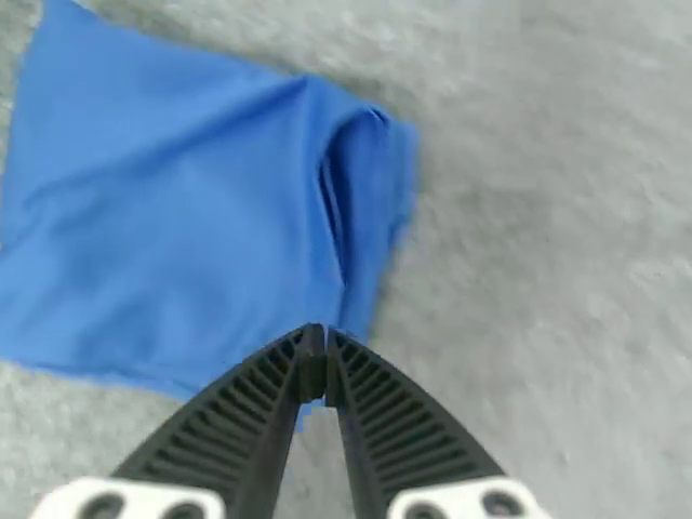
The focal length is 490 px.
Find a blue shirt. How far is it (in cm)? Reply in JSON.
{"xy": [183, 217], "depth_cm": 23.3}
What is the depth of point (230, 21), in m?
0.234
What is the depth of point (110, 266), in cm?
23.0
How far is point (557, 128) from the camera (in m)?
0.260
